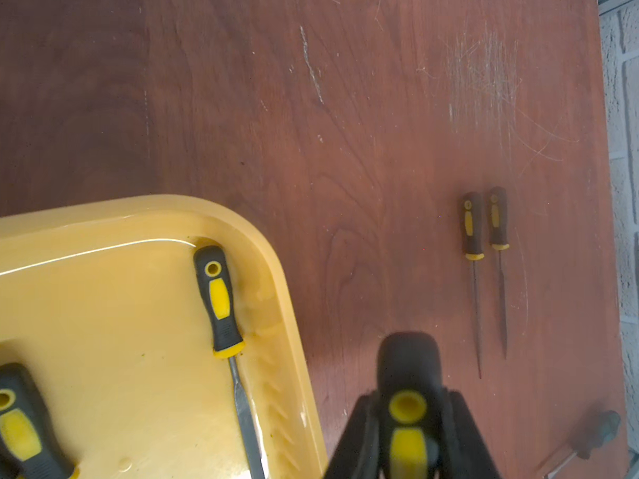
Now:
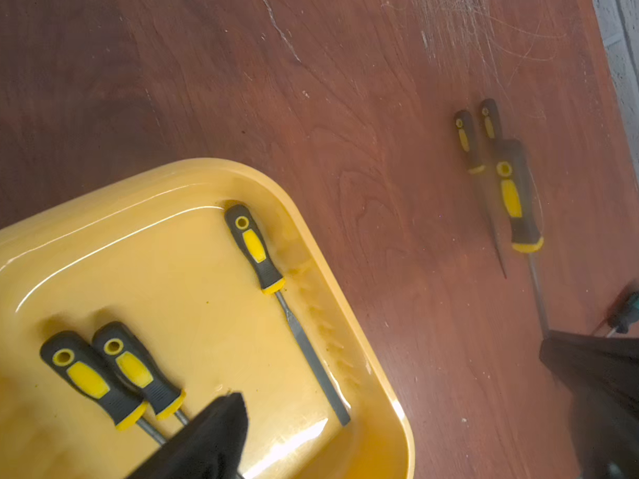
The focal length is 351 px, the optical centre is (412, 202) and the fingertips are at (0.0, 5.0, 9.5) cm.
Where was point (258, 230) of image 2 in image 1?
[229, 280]
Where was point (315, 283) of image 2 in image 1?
[278, 356]
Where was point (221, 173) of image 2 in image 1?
[199, 214]
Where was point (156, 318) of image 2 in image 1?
[71, 364]
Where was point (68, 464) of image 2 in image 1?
out of view
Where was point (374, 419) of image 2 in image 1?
out of view
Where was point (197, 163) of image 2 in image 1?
[173, 200]
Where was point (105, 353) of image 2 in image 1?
out of view
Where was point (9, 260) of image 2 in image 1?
out of view
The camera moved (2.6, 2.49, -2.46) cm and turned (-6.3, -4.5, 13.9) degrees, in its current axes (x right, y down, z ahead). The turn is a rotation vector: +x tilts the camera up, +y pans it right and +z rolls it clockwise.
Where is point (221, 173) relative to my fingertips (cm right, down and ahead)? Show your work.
Same point in image 1: (199, 214)
Lens distortion: small
Without the rotation = (199, 214) rotated by (6.3, 4.5, -13.9) degrees = (240, 221)
Shift in y = 221 - 173 = 48 px
Pixels from centre = 221 - 202 = 19 px
Depth = (focal length * move down - pixels from centre * move ahead) / shift = (351 * 2.49 - 19 * (-2.46)) / 48 = (873.99 - (-46.74)) / 48 = 920.73 / 48 = 19.2 cm
Right of the camera = (x - centre x) * depth / focal length = (221 - 412) * 19.2 / 351 = -10.4 cm
Down from the camera = (y - centre y) * depth / focal length = (173 - 202) * 19.2 / 351 = -1.6 cm
From the fingertips = (right, down, depth) - fingertips = (-10.4, -1.6, 19.2) - (0.0, 5.0, 9.5) = (-10.4, -6.6, 9.7) cm
Is that point where the fingertips would close? no
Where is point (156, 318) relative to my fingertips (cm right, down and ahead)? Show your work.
Same point in image 1: (71, 364)
Lens distortion: small
Without the rotation = (71, 364) rotated by (6.3, 4.5, -13.9) degrees = (174, 375)
Shift in y = 375 - 318 = 57 px
Pixels from centre = 375 - 202 = 173 px
Depth = (focal length * move down - pixels from centre * move ahead) / shift = (351 * 2.49 - 173 * (-2.46)) / 57 = (873.99 - (-425.58)) / 57 = 1299.57 / 57 = 22.8 cm
Right of the camera ~ -16.7 cm
Down from the camera ~ 7.0 cm
From the fingertips = (right, down, depth) - fingertips = (-16.7, 7.0, 22.8) - (0.0, 5.0, 9.5) = (-16.7, 2.0, 13.3) cm
Is that point where the fingertips would close? no
